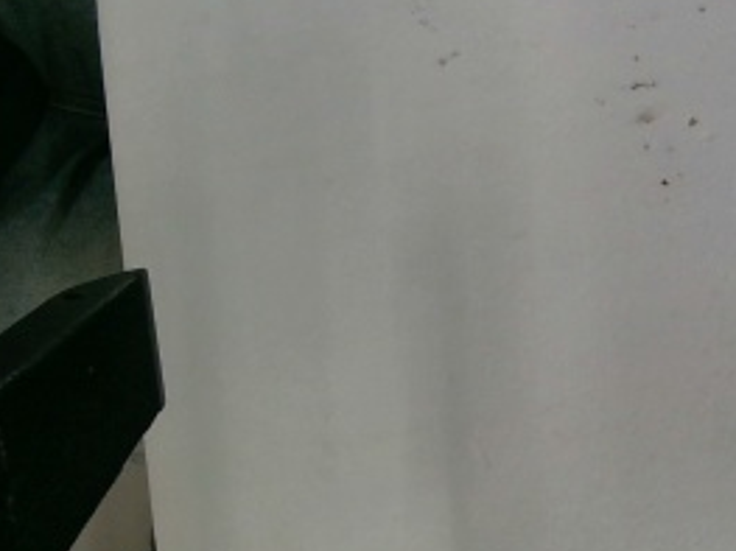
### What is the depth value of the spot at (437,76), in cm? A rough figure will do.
20

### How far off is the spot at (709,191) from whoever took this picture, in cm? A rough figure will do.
19

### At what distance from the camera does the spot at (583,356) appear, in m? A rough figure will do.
0.20

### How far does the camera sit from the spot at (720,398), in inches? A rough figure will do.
7

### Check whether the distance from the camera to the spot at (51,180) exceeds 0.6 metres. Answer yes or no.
no

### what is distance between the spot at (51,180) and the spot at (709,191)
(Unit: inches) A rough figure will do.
13

